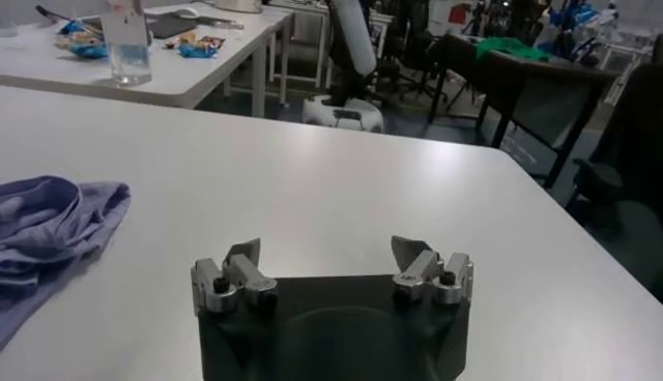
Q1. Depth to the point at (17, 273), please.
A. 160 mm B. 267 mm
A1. B. 267 mm

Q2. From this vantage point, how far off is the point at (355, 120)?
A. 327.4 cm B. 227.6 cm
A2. B. 227.6 cm

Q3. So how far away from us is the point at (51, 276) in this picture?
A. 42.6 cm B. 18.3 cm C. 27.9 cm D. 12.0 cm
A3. C. 27.9 cm

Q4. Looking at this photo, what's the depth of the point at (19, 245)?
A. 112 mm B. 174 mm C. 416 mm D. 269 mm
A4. D. 269 mm

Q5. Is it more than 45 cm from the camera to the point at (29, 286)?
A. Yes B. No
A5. B. No

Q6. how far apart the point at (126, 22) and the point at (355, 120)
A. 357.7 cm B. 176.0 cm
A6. B. 176.0 cm

